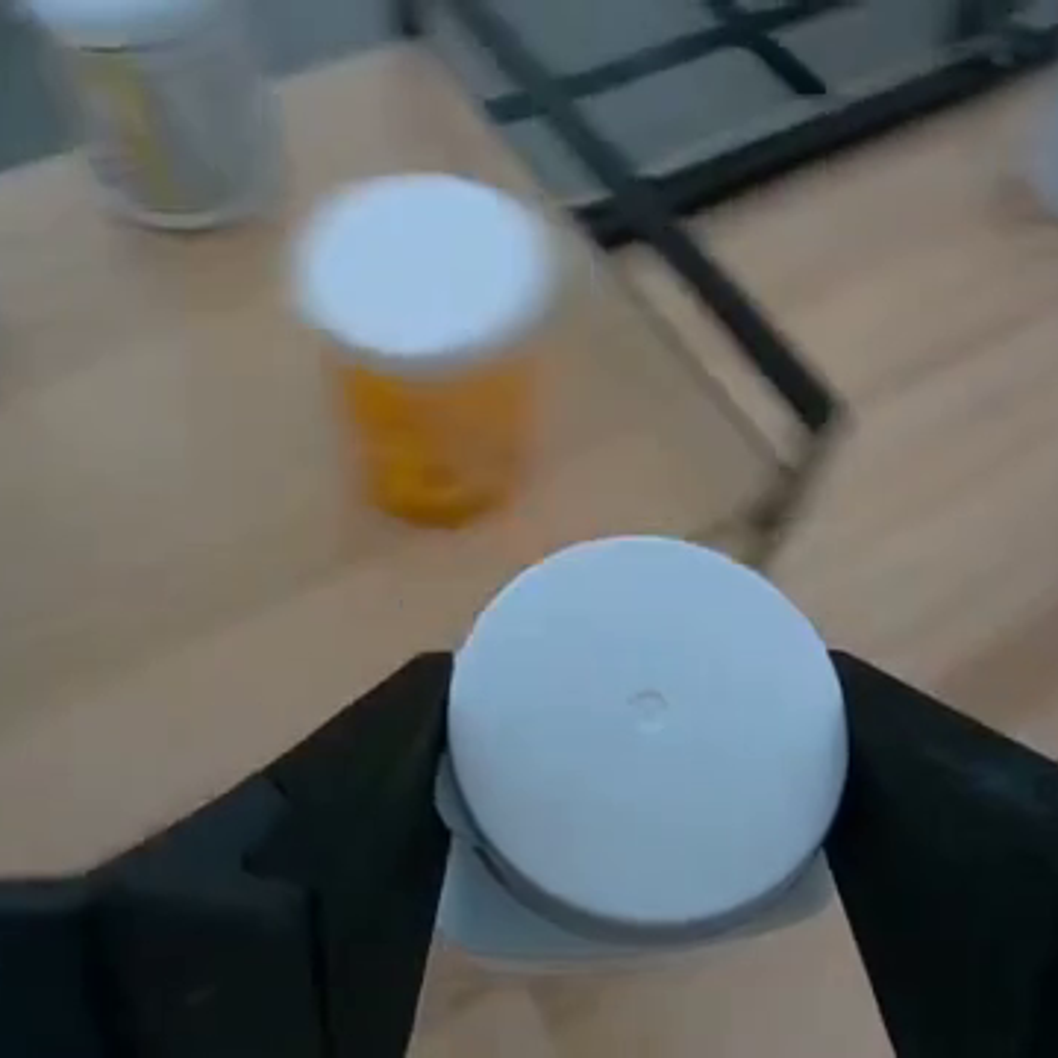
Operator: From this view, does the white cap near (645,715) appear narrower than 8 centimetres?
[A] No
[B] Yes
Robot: B
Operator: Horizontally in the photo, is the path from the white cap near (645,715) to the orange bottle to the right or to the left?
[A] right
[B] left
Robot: B
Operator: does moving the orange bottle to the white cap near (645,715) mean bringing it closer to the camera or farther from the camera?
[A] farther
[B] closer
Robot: B
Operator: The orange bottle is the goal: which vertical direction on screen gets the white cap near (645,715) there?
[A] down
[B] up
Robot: B
